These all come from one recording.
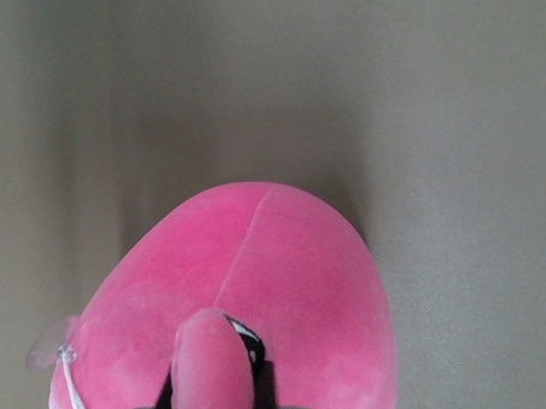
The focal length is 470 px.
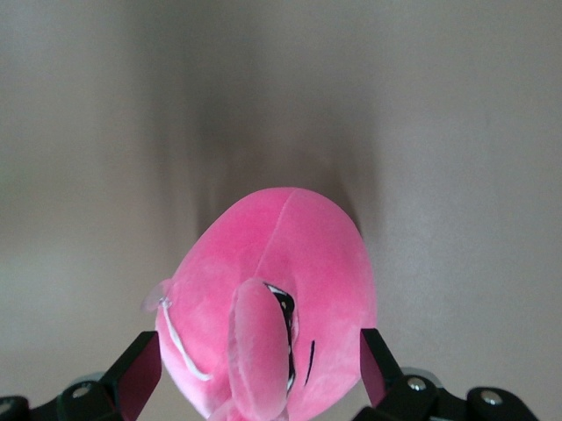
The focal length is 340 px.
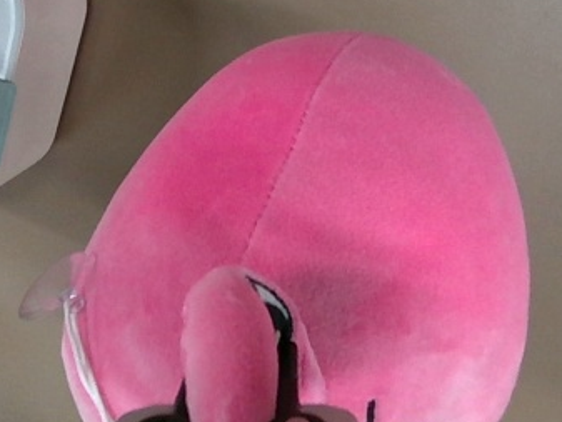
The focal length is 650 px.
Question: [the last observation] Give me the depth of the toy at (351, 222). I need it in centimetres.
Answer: 18.8 cm

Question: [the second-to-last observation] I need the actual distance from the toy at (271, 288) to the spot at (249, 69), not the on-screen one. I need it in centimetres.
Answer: 22.6 cm

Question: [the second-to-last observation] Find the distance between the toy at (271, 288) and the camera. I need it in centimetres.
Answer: 18.8 cm

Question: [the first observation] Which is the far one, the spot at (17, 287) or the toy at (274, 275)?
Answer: the spot at (17, 287)

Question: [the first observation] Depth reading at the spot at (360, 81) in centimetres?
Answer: 29.0 cm

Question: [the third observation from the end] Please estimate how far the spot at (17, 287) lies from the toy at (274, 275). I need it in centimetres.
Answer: 23.6 cm

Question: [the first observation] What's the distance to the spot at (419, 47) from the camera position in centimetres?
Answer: 28.4 cm

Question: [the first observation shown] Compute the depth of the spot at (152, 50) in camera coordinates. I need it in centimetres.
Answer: 31.3 cm

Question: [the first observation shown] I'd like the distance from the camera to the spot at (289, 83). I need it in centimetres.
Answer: 29.7 cm

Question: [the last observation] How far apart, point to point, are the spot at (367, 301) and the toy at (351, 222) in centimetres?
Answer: 2.2 cm

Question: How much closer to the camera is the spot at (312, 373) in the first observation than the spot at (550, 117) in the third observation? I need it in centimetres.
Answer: 28.7 cm

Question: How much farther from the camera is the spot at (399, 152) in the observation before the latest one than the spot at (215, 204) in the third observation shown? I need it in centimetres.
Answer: 10.8 cm

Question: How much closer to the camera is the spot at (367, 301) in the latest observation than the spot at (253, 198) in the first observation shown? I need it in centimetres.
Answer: 3.7 cm

